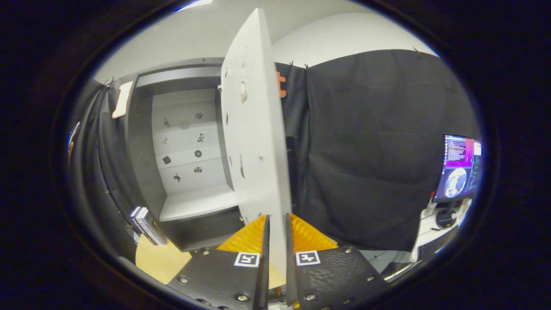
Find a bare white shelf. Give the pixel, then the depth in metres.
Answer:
[198, 204], 0.463 metres

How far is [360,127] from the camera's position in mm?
841

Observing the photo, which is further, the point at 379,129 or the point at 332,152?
the point at 332,152

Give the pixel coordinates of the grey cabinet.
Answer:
[142, 142]

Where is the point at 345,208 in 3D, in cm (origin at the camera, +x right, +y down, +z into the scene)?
(59.2, 48.7, 108.5)

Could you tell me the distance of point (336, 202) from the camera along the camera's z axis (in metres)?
1.15

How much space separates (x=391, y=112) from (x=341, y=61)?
0.60 meters

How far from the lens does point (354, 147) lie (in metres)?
0.93

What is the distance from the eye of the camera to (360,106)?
0.80 meters

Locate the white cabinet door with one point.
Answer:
[254,129]

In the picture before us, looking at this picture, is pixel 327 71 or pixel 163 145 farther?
pixel 327 71

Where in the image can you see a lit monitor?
(460, 168)

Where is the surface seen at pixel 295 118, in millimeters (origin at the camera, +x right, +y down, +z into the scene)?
(147, -418, 1169)

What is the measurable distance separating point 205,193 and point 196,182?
0.438 ft

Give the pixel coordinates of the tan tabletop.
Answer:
(157, 258)

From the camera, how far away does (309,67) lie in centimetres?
104.2

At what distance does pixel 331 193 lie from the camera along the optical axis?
3.842 feet

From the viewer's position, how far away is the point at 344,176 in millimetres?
1047

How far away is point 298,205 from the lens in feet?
4.58

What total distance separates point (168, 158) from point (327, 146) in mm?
1127

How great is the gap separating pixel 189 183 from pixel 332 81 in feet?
4.21
